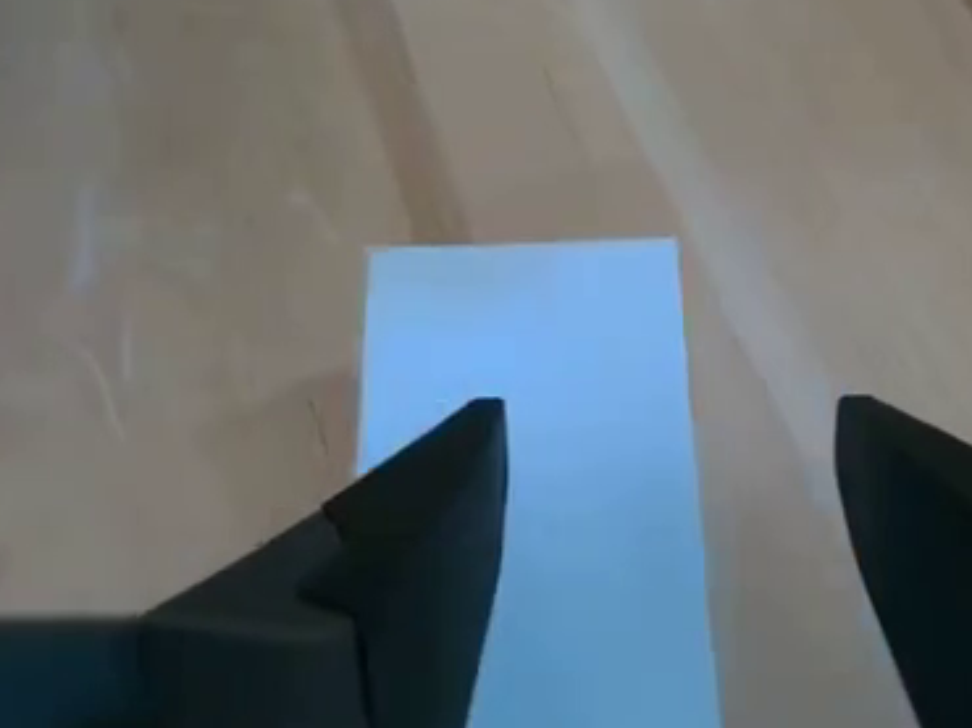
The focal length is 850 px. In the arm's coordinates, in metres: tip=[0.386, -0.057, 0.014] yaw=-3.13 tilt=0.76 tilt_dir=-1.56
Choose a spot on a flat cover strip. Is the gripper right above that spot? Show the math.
Flat cover strip: pixel (534, 400)
Where the gripper would land: (661, 488)
Error right in the image ~ -0.020 m
Error up in the image ~ 0.014 m
Image right, in the arm's axes = (cos(yaw), sin(yaw)) = (cos(-3.13), sin(-3.13)) = (-1.000, -0.012)
Image up, in the arm's axes = (-sin(yaw), cos(yaw)) = (0.012, -1.000)
Move = error right * image right + error up * image up = -0.020 * (-1.000, -0.012) + 0.014 * (0.012, -1.000) = (0.020, -0.014) m
Goal = tip + move = (0.386, -0.057) + (0.020, -0.014) = (0.406, -0.071) m
Length of the move = sqrt(0.020**2 + (-0.014)**2) = 0.024 m
Lined up (within 0.02 m)? 0.024 >= 0.02, so no
